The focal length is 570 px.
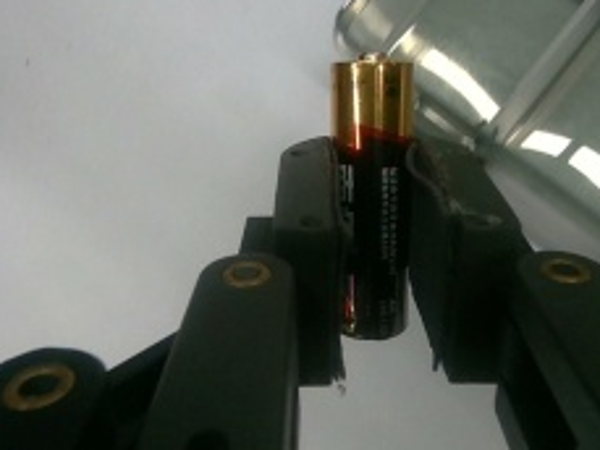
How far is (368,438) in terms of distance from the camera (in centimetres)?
18.0

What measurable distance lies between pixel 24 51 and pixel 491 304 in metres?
0.221

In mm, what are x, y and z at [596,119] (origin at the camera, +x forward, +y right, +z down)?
(162, 87, -31)

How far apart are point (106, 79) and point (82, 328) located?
0.093 m

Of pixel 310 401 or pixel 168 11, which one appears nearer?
pixel 310 401

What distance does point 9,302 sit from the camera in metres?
0.225

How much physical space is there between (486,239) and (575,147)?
0.115 meters

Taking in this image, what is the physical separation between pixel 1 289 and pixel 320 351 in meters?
0.192

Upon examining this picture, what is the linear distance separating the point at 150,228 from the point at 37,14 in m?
0.102

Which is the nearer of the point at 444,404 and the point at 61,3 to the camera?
the point at 444,404

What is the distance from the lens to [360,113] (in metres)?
0.086

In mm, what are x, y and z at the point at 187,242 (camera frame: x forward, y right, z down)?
(202, -39, 6)

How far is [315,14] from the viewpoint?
19.1 cm

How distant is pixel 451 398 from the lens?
172mm

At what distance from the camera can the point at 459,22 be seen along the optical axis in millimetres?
175

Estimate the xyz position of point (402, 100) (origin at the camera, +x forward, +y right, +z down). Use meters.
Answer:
(0.086, 0.016, -0.019)

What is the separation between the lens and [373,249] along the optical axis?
9.5 cm

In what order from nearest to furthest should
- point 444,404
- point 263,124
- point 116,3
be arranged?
point 444,404
point 263,124
point 116,3

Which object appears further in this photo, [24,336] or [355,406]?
[24,336]

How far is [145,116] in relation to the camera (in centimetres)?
21.0

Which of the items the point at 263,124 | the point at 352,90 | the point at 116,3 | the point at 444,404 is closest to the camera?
the point at 352,90

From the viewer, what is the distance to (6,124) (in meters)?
0.230

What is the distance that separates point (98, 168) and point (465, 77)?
0.135 metres
